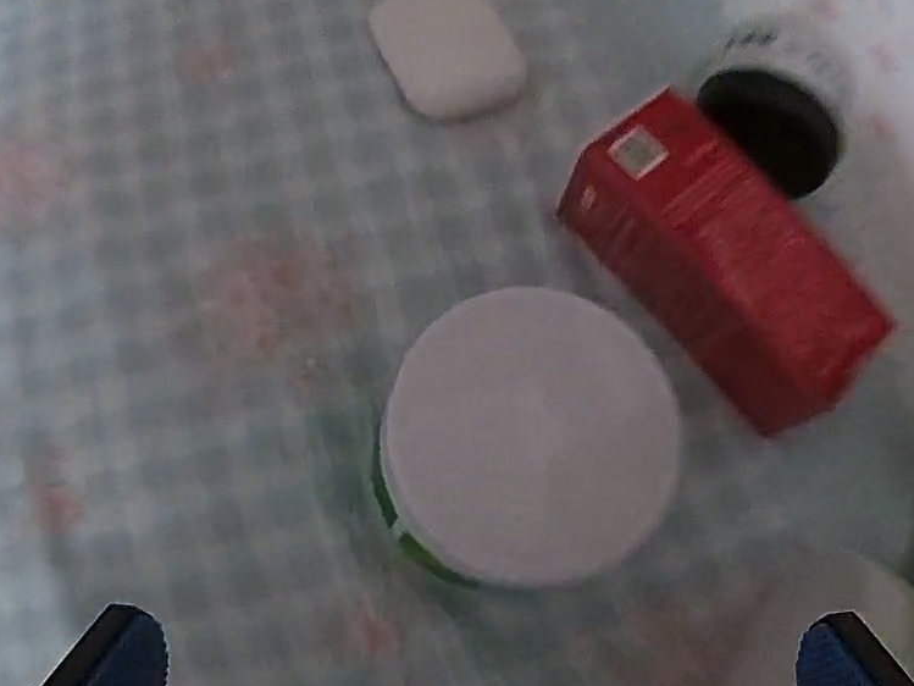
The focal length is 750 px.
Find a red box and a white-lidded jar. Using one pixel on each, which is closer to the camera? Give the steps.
Red box: pixel (730, 264), depth ≈ 20.5 cm
White-lidded jar: pixel (530, 455), depth ≈ 17.2 cm
Depths: 17.2 < 20.5
Answer: white-lidded jar
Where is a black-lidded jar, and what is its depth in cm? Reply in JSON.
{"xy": [770, 123], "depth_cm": 22.3}
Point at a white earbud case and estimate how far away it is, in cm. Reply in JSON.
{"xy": [448, 45], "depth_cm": 25.9}
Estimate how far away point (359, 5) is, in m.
0.27
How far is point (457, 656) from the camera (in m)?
0.21
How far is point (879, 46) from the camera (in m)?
0.30
